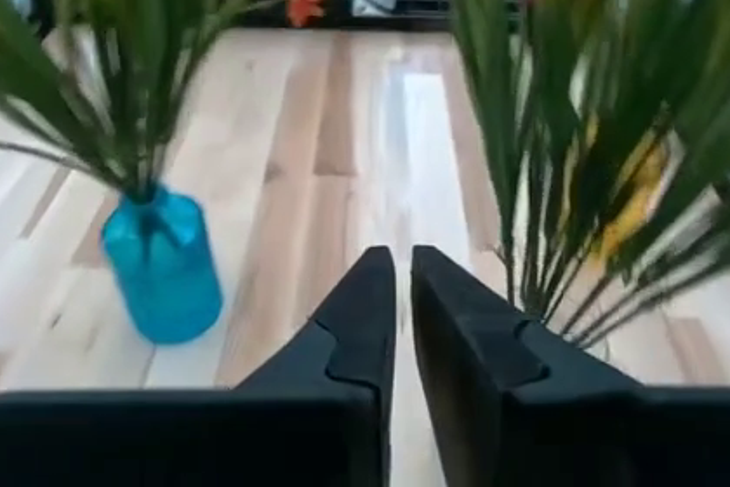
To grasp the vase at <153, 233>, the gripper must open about 5.8 cm.
